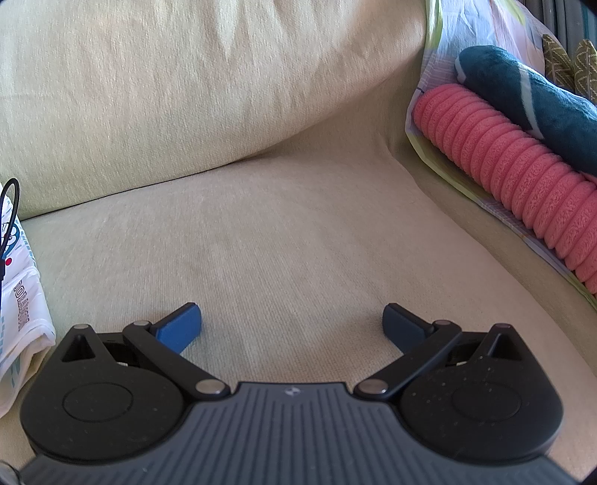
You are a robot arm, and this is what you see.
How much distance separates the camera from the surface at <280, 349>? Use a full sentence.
From the viewpoint of this photo, the surface at <280, 349> is 11.3 centimetres away.
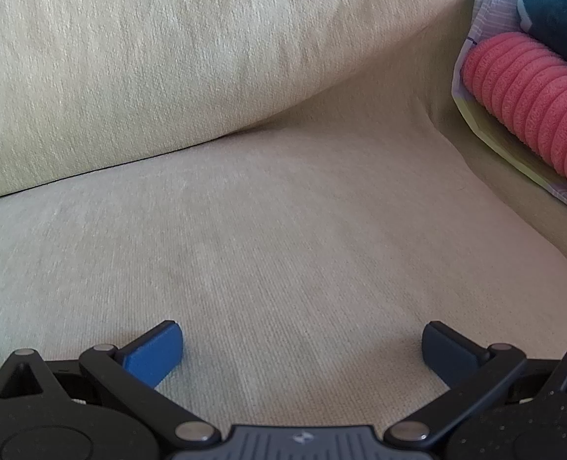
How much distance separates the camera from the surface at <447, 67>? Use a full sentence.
From the viewpoint of this photo, the surface at <447, 67> is 32.3 centimetres away.
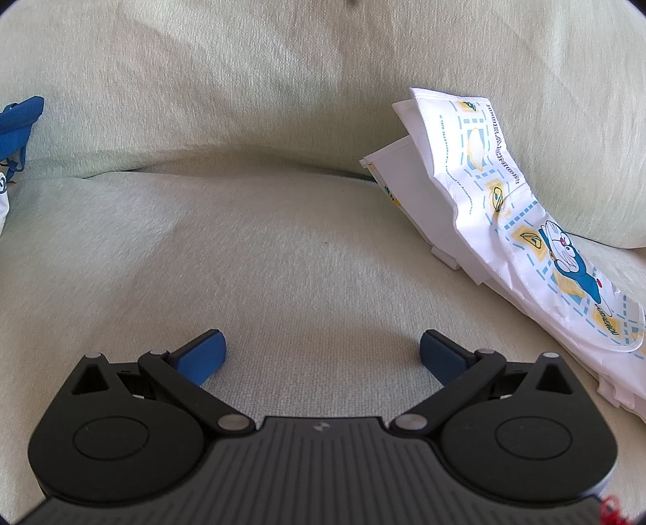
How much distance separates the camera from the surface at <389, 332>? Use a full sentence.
From the viewpoint of this photo, the surface at <389, 332> is 13.9 centimetres away.
